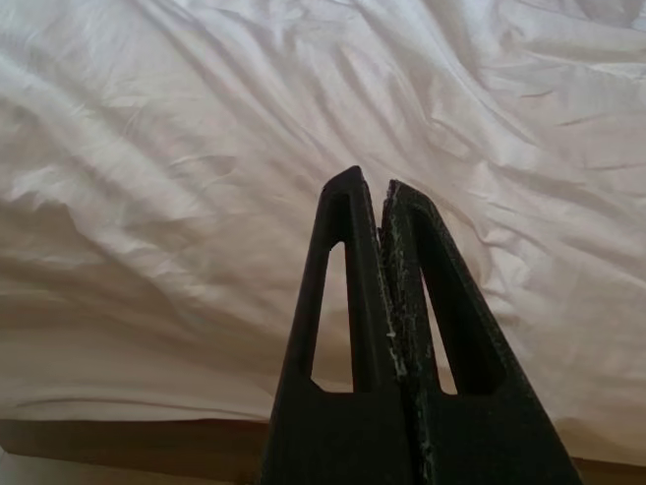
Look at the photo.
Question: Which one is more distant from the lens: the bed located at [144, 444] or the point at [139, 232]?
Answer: The bed located at [144, 444]

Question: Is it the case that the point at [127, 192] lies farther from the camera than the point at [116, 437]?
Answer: No

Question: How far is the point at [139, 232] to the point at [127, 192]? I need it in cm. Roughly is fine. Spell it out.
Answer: Three centimetres

